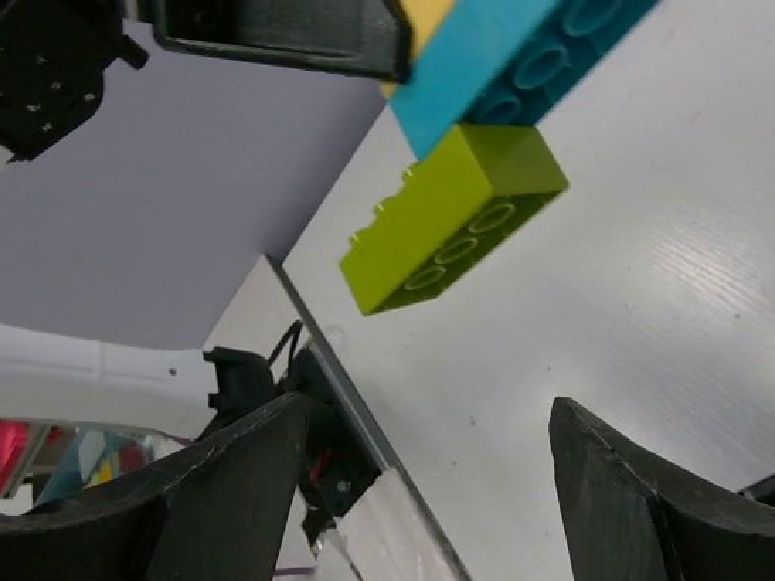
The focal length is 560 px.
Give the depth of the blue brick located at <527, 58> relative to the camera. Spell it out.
Eleven centimetres.
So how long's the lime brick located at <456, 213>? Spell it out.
Seven centimetres.
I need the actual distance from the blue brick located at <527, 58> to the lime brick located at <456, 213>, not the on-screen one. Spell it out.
Four centimetres.
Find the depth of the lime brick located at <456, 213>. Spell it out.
Thirteen centimetres.
